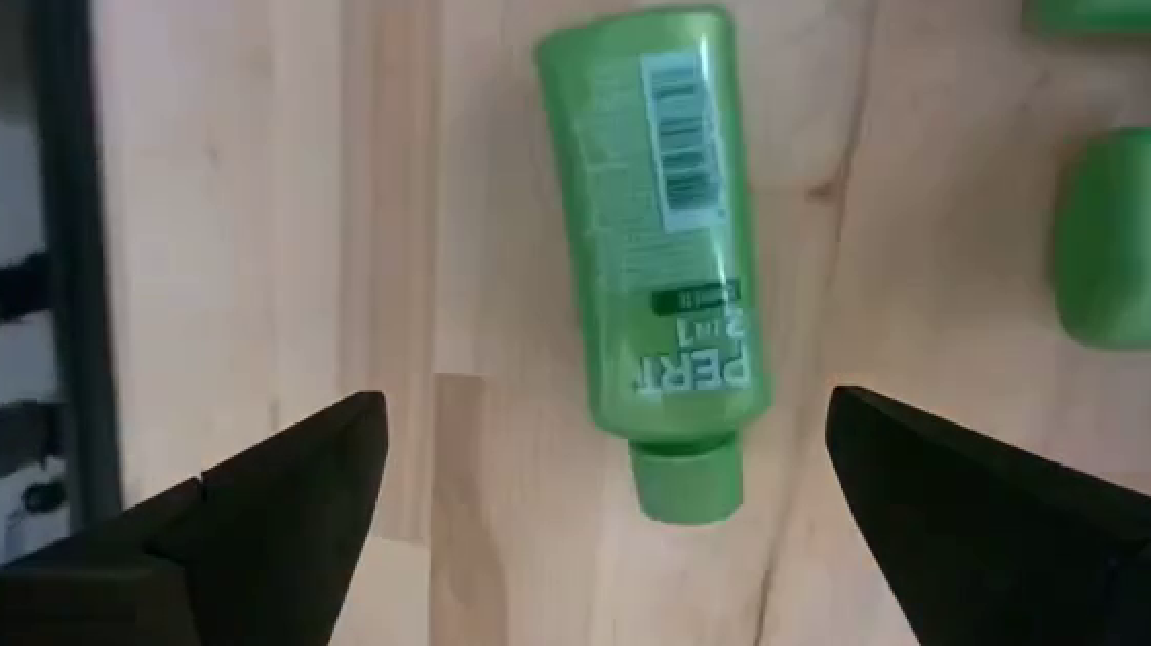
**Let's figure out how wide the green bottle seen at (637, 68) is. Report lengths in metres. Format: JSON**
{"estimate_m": 0.032}

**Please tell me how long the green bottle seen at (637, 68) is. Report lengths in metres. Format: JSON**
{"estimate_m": 0.097}

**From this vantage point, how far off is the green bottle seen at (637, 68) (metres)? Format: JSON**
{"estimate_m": 0.115}

